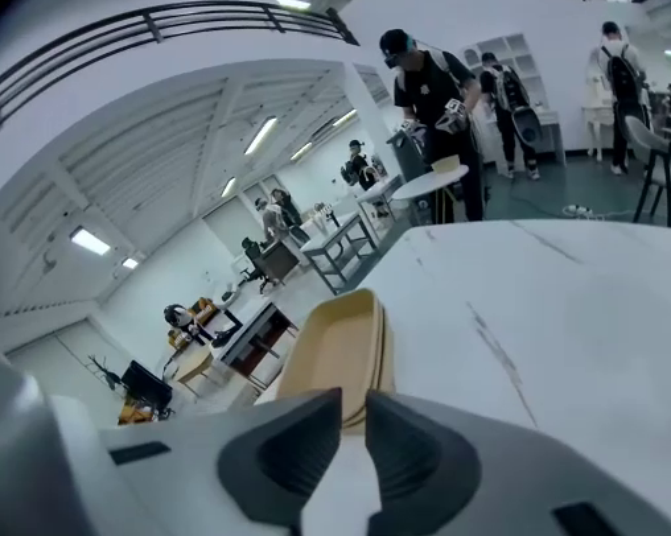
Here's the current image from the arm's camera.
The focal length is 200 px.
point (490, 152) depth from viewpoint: 229.9 cm
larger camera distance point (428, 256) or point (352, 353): Point (428, 256)
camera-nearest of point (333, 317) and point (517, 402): Point (517, 402)
